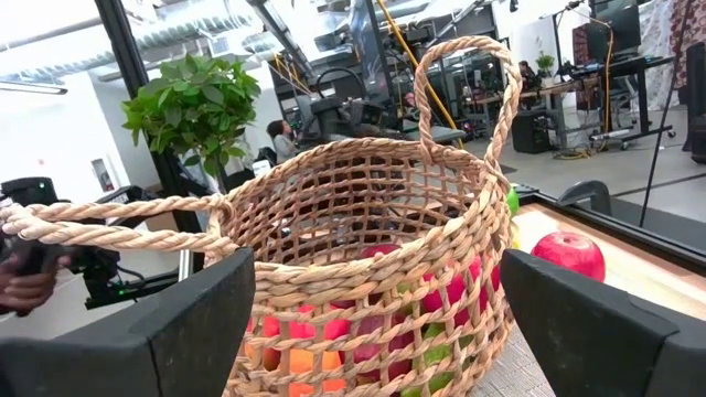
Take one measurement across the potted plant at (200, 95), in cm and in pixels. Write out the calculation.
Actual size ≈ 17.9 cm
Endpoints: (173, 150), (219, 59)
Apparent size = sqrt((219 - 173)^2 + (150 - 59)^2) = 102 px
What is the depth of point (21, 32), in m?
4.195
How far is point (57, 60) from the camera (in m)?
4.555
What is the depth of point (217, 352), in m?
0.081
